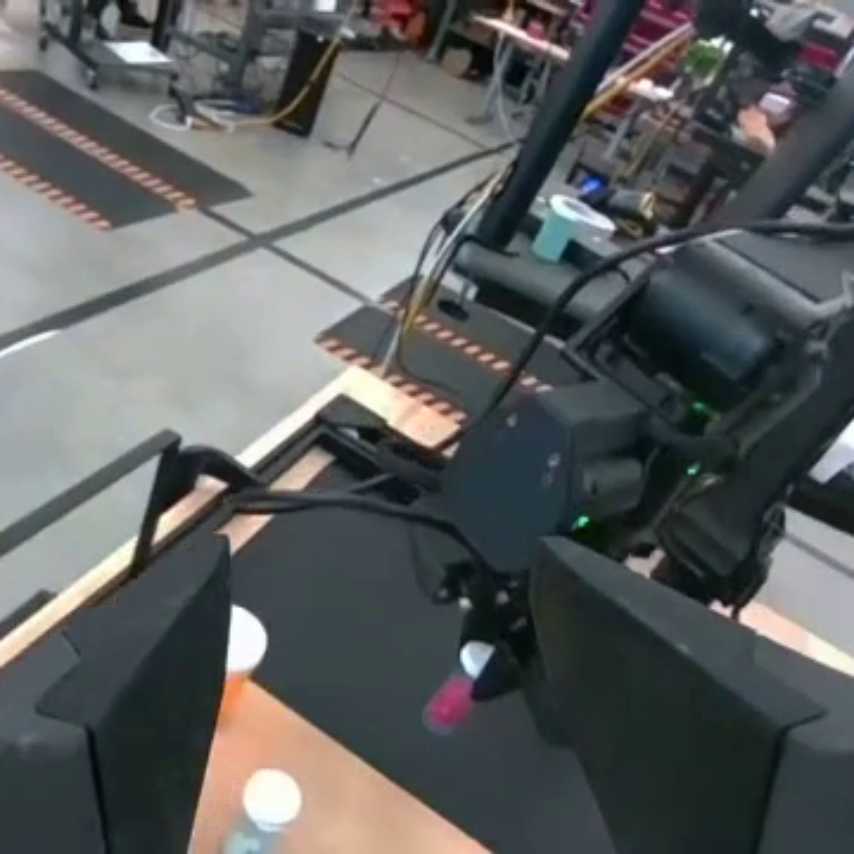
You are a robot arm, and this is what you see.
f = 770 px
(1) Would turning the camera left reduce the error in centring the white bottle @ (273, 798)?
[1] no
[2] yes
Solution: [2]
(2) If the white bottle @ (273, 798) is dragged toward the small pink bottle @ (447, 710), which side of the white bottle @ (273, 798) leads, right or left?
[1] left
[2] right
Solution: [2]
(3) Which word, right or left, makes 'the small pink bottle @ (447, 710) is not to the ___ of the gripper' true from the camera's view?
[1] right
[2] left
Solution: [2]
